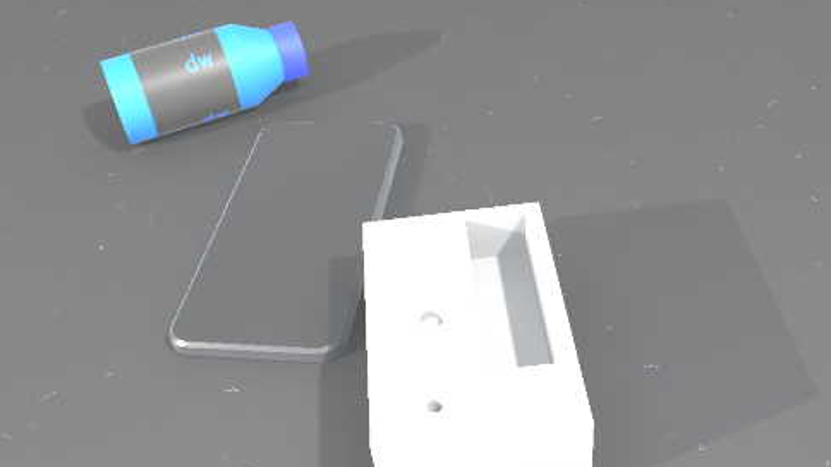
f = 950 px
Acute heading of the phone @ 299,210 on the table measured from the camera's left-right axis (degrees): 81
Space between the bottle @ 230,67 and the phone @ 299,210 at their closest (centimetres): 2
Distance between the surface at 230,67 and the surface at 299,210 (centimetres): 10
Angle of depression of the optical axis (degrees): 42
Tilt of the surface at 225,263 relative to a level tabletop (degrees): 0
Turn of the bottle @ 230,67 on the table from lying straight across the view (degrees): 23
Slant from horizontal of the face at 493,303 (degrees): 0
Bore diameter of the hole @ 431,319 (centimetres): 1
